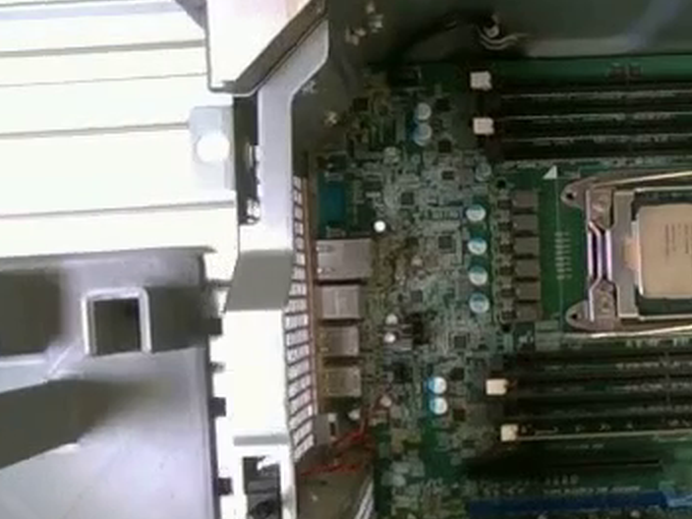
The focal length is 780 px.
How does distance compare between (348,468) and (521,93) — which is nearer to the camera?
(348,468)

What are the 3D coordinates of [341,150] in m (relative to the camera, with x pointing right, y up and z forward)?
(-0.001, 0.048, 0.352)

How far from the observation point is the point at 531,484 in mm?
345

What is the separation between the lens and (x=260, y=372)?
0.693ft

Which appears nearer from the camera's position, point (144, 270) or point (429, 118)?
point (429, 118)

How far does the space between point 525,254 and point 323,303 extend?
9.4 cm

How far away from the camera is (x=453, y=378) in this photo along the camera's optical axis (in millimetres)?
351

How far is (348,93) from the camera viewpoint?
0.296 meters

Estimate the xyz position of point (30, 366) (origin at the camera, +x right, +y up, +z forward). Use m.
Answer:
(-0.151, -0.053, 0.394)

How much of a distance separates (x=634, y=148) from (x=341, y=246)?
14.1cm

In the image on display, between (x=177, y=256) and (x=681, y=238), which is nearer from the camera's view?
(x=681, y=238)

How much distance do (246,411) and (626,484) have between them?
0.211 m

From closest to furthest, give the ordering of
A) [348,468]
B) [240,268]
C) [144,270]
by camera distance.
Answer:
[240,268] < [348,468] < [144,270]

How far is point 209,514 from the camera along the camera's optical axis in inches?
15.06

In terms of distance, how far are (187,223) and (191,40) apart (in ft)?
0.295

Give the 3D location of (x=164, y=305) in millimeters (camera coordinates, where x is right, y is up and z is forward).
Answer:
(-81, -22, 364)

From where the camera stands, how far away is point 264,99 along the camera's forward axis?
232 millimetres

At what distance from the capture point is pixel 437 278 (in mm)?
355

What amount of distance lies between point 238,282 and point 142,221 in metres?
0.192

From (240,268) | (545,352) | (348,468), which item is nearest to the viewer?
(240,268)

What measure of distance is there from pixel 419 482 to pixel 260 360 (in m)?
0.170

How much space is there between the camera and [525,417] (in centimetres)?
33.9

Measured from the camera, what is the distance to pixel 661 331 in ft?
1.101
